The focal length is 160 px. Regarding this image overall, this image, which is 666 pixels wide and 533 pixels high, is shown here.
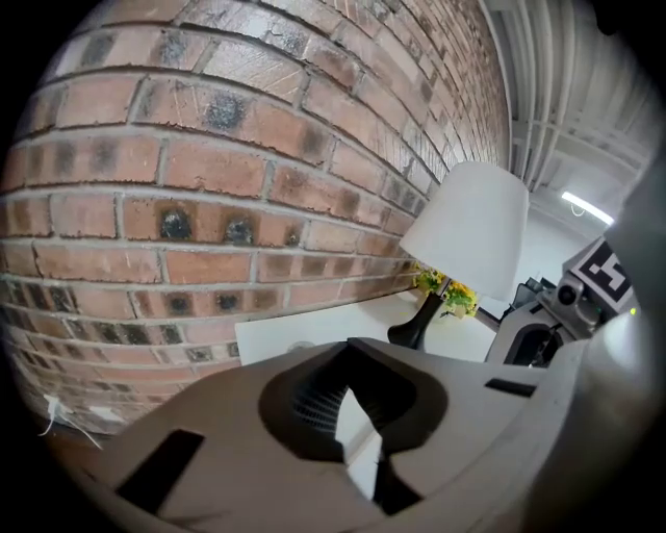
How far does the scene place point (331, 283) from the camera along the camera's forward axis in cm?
32.0

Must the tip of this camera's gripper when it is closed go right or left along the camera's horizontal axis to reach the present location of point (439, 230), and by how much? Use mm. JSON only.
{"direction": "right", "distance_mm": 118}

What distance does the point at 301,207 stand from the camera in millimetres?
207

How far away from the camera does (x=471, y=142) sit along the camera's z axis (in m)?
0.404

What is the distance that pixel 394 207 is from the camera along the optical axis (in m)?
0.324

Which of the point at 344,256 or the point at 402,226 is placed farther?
the point at 402,226

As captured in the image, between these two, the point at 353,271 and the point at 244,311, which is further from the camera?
the point at 353,271

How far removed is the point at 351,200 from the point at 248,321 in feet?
0.885

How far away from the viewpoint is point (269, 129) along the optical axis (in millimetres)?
134

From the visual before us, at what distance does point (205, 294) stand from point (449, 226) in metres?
0.341

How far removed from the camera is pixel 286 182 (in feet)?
0.584

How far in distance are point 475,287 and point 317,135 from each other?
271mm

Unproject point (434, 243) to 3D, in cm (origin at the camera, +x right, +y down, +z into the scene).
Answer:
(11.8, -2.4, 19.1)

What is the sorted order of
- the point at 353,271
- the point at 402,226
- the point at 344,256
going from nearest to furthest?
the point at 344,256 → the point at 353,271 → the point at 402,226

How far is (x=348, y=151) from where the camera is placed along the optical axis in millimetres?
202

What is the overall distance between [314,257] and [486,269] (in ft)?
0.820

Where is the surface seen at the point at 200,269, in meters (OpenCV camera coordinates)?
(-0.183, 0.010, 0.158)

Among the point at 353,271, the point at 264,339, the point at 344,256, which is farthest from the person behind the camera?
the point at 353,271

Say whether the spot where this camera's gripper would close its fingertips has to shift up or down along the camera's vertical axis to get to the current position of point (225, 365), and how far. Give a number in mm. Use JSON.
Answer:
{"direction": "down", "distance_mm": 161}

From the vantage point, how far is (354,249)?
0.312 m

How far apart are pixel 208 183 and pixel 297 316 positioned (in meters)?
0.256

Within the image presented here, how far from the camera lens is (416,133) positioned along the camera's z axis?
9.95 inches

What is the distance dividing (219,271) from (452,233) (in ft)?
1.008

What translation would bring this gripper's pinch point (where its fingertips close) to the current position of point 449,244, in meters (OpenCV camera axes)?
(0.124, -0.075, 0.068)

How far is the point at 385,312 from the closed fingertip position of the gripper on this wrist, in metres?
0.325

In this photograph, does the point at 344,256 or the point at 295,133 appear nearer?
the point at 295,133

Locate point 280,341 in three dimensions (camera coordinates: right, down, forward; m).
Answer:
(-0.103, 0.130, 0.226)
